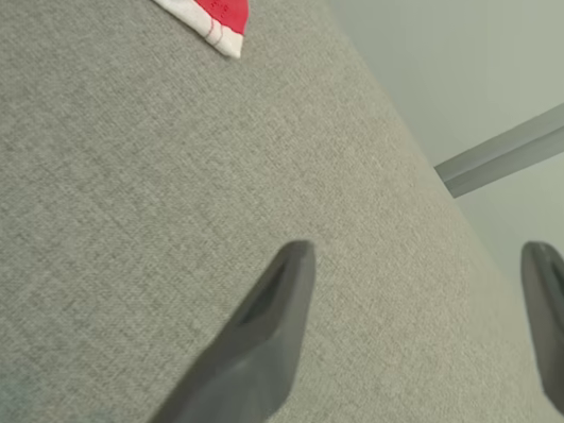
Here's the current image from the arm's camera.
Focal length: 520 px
Work out how far pixel (241, 178) is from the camera's viewpoint. Answer in inches. No need to be exact.
Pixel (241, 178) sits about 9 in away.
Find the depth of pixel (23, 49). Answer in inches. No need to be exact.
Looks like 7 in.
Depth estimate for pixel (377, 227), please. Answer in inches. No need to be exact.
It's 11 in away.
Would you say pixel (166, 99) is behind pixel (545, 294), depth-wise, from the camera's view? Reply YES or NO.
YES.
checking depth order, pixel (22, 384) or pixel (426, 7) nearer the camera?
Pixel (22, 384) is the nearer one.
